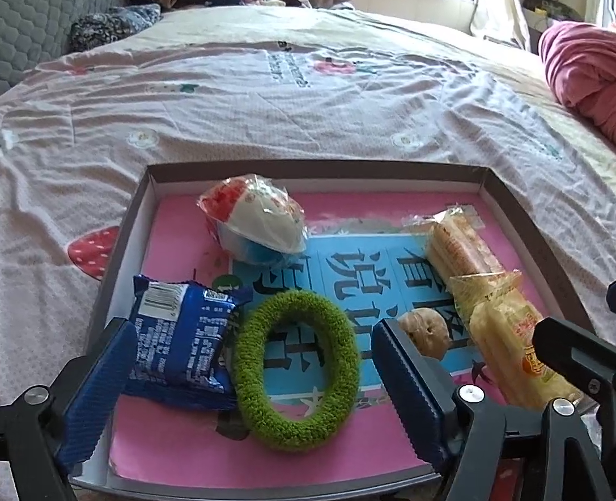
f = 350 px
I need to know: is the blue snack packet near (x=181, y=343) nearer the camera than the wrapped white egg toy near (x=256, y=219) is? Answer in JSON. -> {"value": true}
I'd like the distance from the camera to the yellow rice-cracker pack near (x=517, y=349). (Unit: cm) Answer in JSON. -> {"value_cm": 14.9}
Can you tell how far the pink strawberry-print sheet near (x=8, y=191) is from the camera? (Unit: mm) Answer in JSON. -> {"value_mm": 250}
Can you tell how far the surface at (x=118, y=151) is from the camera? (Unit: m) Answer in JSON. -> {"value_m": 0.303}
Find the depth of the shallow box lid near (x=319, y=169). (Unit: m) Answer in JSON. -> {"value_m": 0.278}
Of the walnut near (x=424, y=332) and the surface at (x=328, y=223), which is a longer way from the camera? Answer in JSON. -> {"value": "surface at (x=328, y=223)"}
